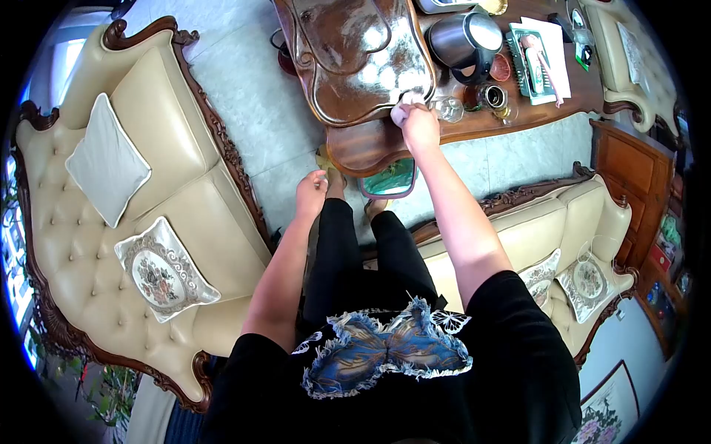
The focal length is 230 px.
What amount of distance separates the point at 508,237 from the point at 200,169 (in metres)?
1.303

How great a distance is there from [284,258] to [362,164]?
34.9 centimetres

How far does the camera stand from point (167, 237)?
64.9 centimetres

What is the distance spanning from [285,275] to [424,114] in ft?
1.319

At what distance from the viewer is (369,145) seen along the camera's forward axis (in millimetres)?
587

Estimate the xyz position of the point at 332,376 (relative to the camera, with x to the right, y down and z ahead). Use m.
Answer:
(-0.020, 0.160, 0.193)

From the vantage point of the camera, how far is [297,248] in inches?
16.42

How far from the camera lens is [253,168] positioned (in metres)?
1.105

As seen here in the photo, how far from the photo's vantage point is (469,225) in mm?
324

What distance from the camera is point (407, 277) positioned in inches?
25.03

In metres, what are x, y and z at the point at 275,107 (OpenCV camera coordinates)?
(-0.360, -0.535, 0.945)

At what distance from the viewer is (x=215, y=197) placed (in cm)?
69.4

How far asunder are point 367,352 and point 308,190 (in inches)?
14.24

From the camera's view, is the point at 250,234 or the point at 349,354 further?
the point at 250,234

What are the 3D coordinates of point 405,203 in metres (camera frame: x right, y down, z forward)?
(0.309, -0.097, 1.284)

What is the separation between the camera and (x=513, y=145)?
1.082 metres

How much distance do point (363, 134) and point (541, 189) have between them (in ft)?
3.957

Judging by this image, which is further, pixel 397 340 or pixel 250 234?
pixel 250 234

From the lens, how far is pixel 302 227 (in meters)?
0.440

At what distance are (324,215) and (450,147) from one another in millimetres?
785
